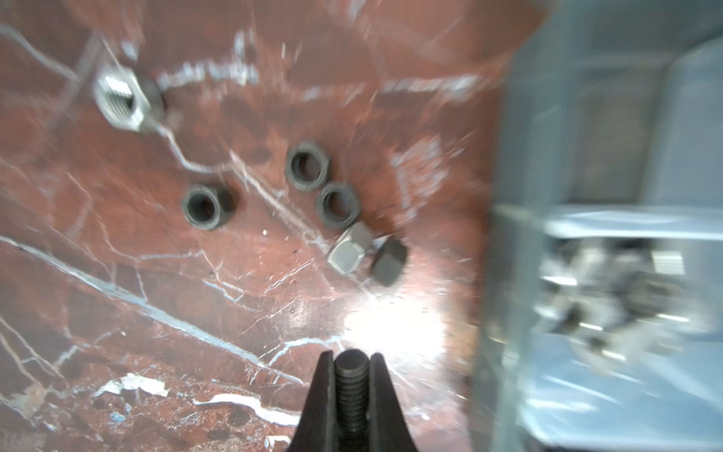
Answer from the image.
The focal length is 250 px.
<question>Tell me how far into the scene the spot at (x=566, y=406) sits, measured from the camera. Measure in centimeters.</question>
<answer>I'd estimate 9.4 cm.</answer>
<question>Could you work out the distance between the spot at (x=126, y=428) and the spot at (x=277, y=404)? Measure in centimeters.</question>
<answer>Straight line: 11.5 cm.</answer>
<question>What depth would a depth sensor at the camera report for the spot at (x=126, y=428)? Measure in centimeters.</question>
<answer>The depth is 17.8 cm.</answer>
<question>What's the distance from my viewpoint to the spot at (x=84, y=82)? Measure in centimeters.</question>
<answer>The camera is 13.1 cm from the spot at (x=84, y=82).</answer>
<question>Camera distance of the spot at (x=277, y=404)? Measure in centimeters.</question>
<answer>The camera is 16.4 cm from the spot at (x=277, y=404).</answer>
